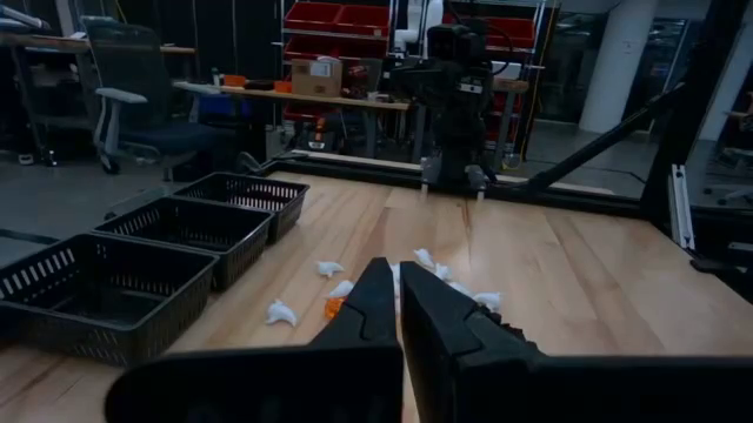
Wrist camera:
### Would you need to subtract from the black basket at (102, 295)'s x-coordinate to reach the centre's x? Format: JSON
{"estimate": "no"}

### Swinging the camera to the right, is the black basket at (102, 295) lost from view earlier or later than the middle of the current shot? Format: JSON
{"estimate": "earlier"}

